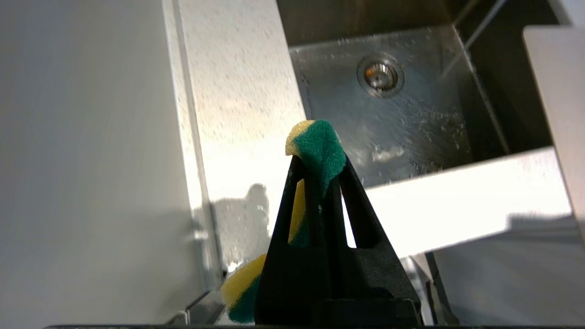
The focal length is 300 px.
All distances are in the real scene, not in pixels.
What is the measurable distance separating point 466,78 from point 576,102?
28.6 cm

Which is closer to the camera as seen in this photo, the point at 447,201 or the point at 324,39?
the point at 447,201

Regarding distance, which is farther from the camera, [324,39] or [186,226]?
[324,39]

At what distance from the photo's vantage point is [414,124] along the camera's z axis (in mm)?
714

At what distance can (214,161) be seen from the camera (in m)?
0.42

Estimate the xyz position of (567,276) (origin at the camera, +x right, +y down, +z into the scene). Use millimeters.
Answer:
(620, 243, 661)

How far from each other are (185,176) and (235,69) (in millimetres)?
191

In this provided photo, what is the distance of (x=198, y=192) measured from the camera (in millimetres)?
365

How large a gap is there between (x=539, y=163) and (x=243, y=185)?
45.9 cm

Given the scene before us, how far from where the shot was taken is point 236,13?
1.566 feet

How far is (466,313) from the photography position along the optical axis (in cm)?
105.1

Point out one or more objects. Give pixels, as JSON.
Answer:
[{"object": "yellow-and-green sponge", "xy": [320, 149]}]

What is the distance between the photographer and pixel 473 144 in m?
0.70

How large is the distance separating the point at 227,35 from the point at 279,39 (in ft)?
0.27

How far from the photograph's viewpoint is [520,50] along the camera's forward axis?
0.61 meters

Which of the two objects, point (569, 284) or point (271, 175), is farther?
point (569, 284)

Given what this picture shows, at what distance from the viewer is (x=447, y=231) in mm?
418

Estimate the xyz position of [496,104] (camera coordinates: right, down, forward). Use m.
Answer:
(0.479, -0.151, 0.691)
